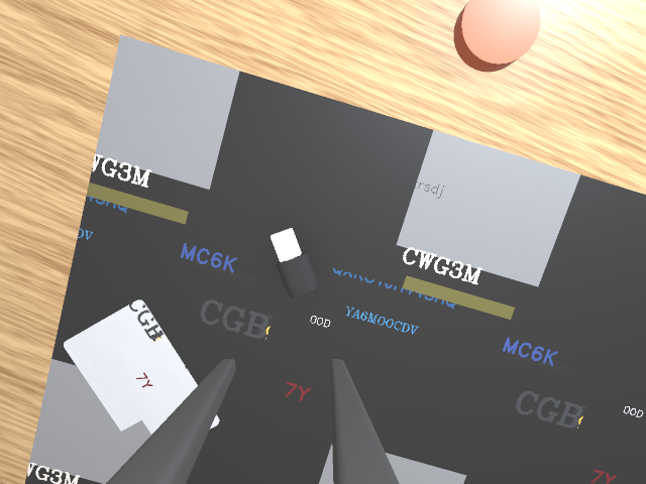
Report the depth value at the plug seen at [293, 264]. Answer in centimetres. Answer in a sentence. Along the camera's viewing axis, the plug seen at [293, 264] is 18.8cm out.
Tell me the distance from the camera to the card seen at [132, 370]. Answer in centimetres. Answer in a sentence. The camera is separated from the card seen at [132, 370] by 20.9cm.
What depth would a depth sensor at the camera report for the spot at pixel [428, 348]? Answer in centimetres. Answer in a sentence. The camera is separated from the spot at pixel [428, 348] by 20.7cm.
